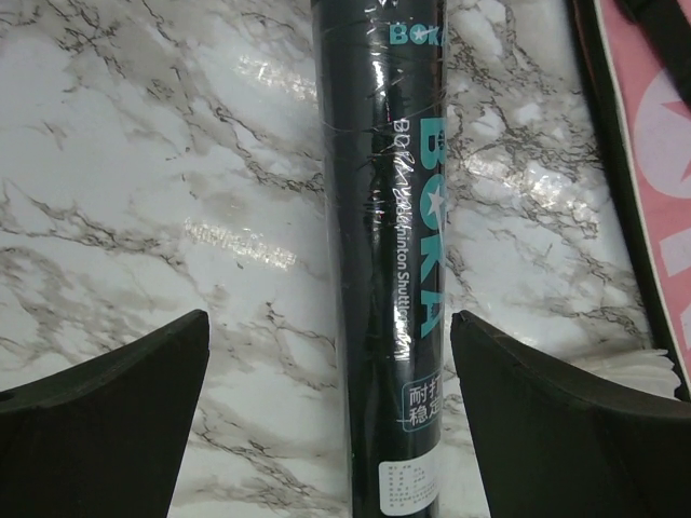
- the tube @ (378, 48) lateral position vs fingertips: right 0.8 inches
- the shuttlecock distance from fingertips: 9.1 inches
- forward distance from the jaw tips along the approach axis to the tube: 4.3 inches
